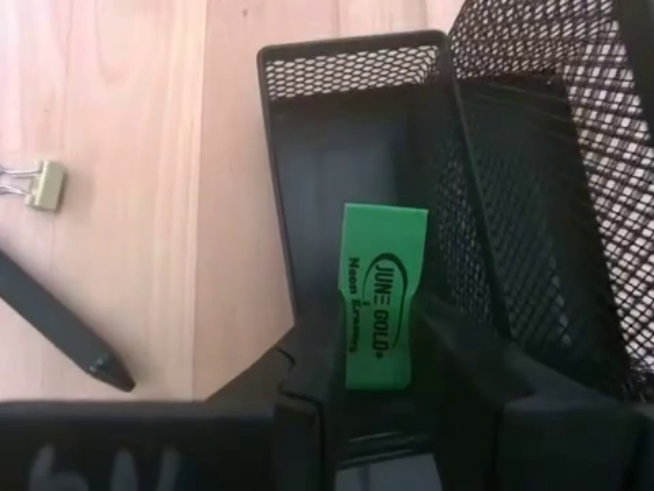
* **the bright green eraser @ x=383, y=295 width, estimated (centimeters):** 1.6
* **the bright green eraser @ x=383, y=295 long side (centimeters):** 4.2
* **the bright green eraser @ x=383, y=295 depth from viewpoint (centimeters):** 9.8
